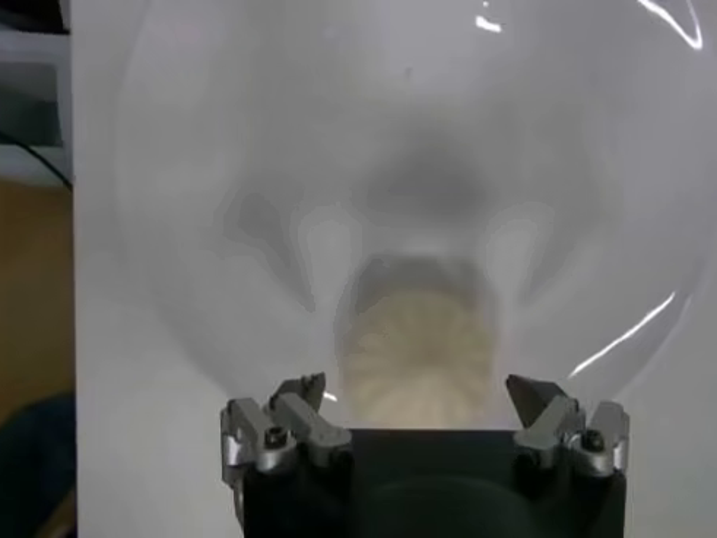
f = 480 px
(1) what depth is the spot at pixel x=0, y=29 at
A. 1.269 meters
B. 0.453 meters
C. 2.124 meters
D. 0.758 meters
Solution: D. 0.758 meters
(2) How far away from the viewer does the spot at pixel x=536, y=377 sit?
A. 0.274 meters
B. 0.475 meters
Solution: A. 0.274 meters
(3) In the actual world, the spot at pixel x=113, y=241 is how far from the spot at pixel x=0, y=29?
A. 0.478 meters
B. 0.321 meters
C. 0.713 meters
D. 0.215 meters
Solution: C. 0.713 meters
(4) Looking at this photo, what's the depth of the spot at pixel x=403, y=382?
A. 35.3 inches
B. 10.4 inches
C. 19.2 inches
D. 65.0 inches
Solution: B. 10.4 inches
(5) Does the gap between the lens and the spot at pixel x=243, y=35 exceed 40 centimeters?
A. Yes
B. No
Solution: B. No
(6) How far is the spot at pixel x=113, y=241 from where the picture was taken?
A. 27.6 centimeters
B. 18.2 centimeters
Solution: A. 27.6 centimeters
